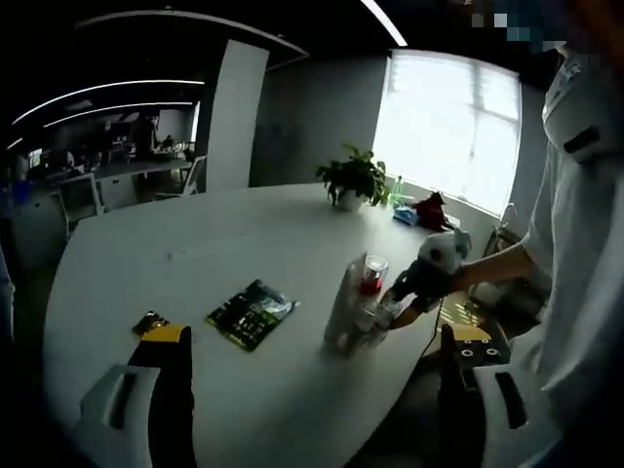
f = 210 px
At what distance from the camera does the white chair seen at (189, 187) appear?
164.6 cm
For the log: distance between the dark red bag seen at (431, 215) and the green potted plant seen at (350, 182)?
52.7 cm
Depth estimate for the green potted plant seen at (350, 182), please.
99.8 cm
